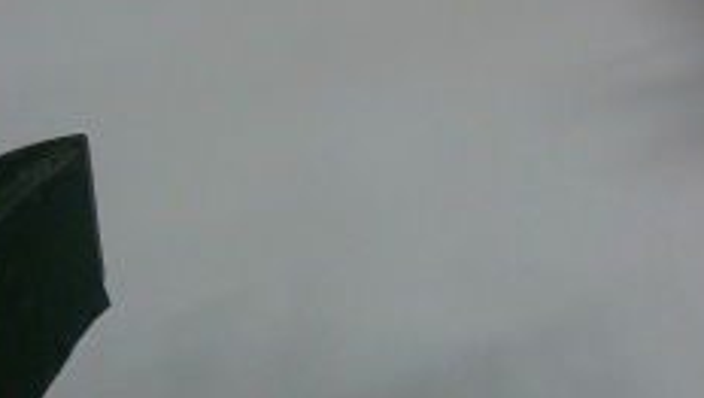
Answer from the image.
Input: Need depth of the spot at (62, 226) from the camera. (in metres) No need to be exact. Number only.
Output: 0.08
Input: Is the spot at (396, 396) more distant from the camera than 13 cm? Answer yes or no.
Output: yes
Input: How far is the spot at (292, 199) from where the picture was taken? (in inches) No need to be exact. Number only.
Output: 8
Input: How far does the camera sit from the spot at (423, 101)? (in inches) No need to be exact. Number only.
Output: 10
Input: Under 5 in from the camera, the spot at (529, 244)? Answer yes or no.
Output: no
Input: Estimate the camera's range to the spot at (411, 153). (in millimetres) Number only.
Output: 233
